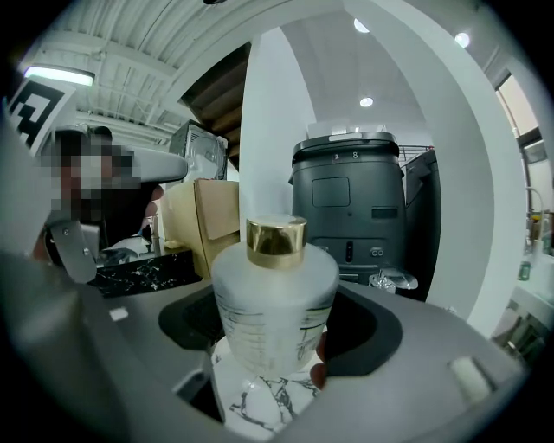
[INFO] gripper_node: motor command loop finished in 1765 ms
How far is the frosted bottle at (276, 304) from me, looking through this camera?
Around 0.046 metres.
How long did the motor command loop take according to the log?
The motor command loop took 1765 ms.
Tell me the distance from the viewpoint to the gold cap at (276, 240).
Around 0.054 metres.
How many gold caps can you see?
There is one gold cap.
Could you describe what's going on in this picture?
A wide, rounded view shows a gripper around a pale, translucent bottle with a shiny gold cap, above a white surface with dark marbled veins. Behind it are a large dark grey container, some cardboard boxes and white pillars. The room has bright ceiling lights, and part of the left side is pixelated.
